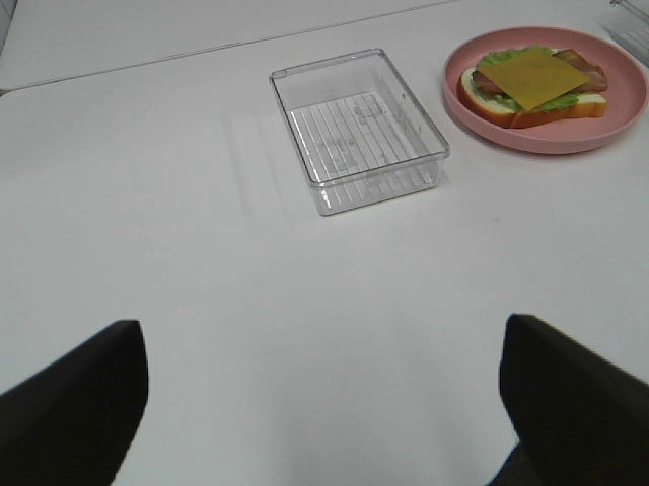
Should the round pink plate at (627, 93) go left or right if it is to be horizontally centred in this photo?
Left

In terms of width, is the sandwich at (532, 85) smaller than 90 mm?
No

